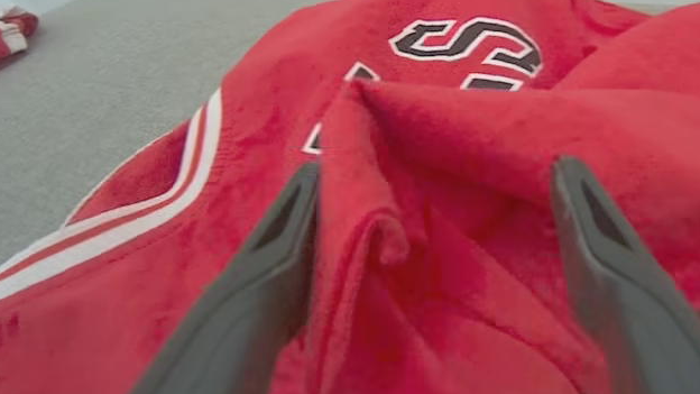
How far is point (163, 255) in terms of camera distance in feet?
0.692

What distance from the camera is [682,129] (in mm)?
155

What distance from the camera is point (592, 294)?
3.09 inches

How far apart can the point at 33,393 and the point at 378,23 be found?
18.2 cm

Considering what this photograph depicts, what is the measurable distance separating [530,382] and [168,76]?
0.927 feet

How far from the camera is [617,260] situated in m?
0.077

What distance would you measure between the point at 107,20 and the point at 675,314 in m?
0.479

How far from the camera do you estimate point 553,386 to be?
0.144 metres

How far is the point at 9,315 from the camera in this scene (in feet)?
0.691

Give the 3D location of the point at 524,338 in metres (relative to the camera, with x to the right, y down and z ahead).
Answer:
(0.050, 0.041, 0.153)

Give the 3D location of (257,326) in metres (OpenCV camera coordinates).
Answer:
(-0.012, 0.018, 0.081)

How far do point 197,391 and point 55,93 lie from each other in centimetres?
35.3

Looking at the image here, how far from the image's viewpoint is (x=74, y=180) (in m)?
0.289

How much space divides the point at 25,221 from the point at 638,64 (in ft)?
0.926

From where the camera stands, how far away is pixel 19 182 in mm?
304

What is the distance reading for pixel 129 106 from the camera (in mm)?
331

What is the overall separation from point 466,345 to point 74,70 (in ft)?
1.122

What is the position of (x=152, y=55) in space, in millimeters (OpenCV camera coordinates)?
(-125, -92, 381)
